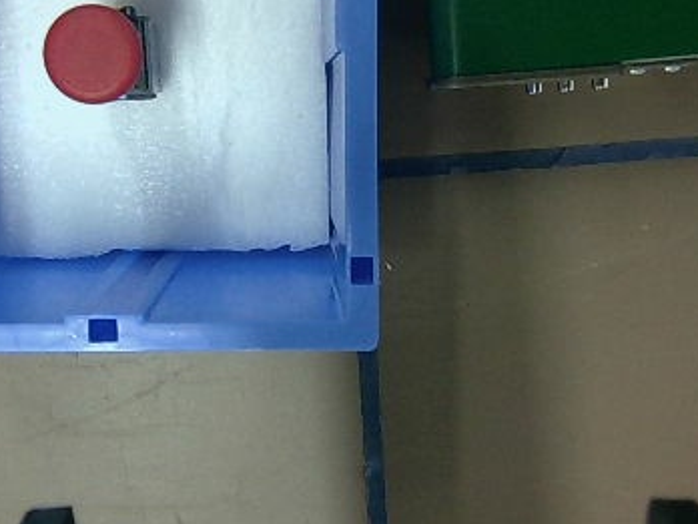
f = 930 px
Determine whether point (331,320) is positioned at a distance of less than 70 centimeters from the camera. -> yes
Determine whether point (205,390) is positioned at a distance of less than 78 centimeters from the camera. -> yes
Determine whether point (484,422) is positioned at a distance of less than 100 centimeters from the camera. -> yes
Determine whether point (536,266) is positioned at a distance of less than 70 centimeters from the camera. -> yes
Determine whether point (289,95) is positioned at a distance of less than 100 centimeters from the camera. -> yes
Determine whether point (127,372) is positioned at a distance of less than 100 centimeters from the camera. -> yes
